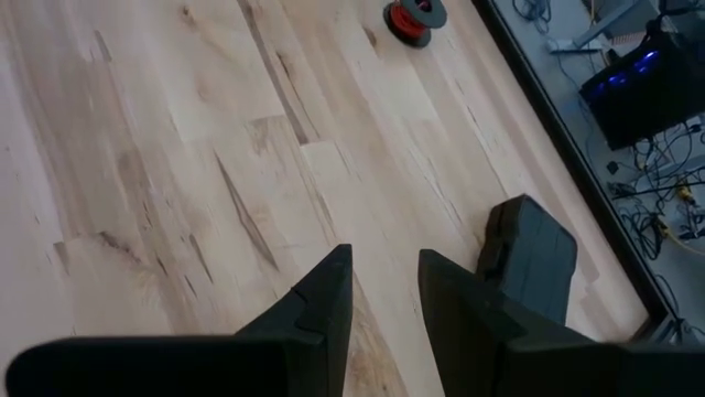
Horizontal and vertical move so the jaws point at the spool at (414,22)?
Right by 57 mm, up by 103 mm.
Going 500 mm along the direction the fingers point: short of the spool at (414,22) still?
No.
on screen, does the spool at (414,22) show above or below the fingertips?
Above.
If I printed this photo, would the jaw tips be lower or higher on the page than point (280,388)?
Higher.
